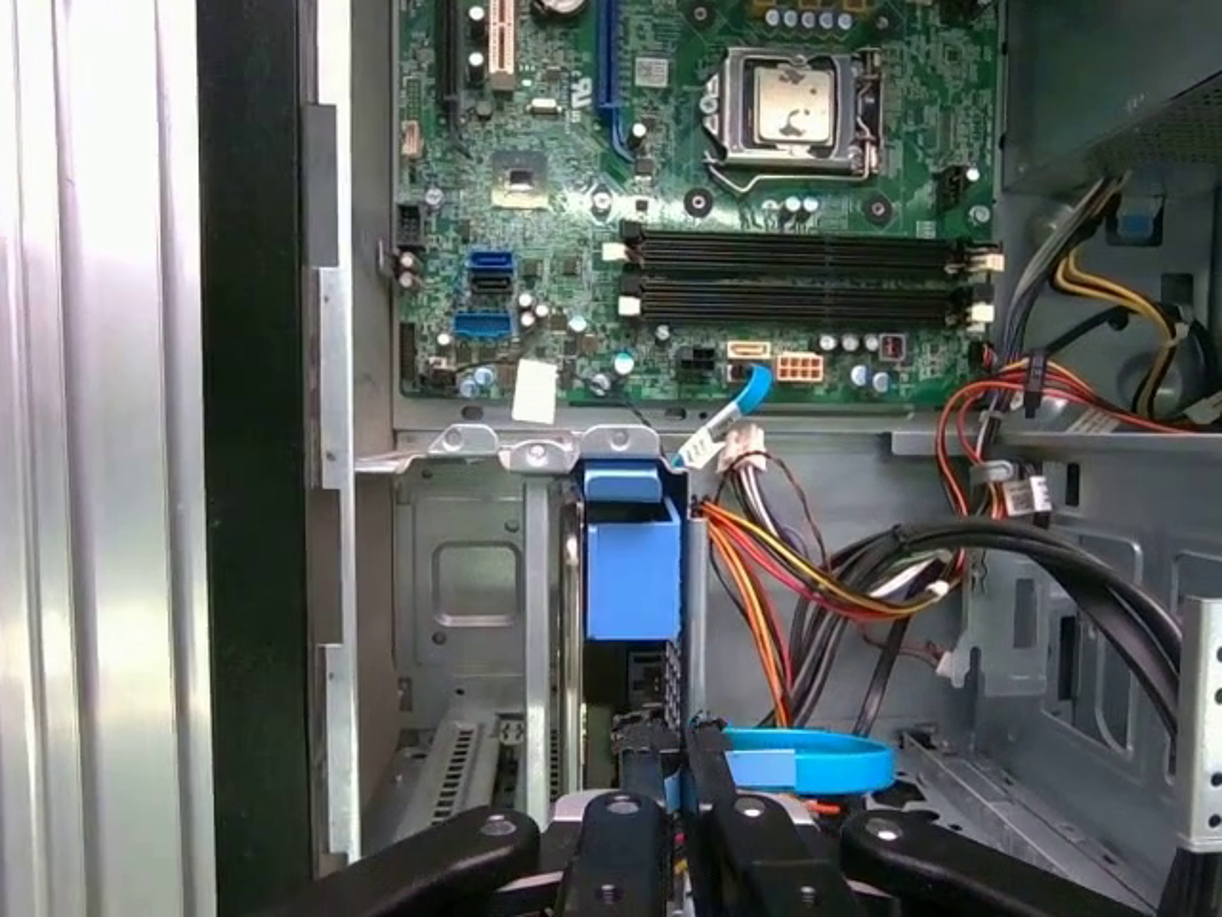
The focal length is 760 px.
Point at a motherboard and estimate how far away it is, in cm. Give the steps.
Pixel: (663, 195)
Opposite edges: (396, 204), (991, 204)
Size in pixels = 991 - 396 = 595 px
Actual size: about 24.7 cm
Distance = focal length * actual size / size in pixels = 760 * 24.7 / 595 = 31.5 cm
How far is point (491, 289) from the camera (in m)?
0.300
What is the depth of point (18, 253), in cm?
30.7
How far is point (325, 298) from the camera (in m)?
0.152
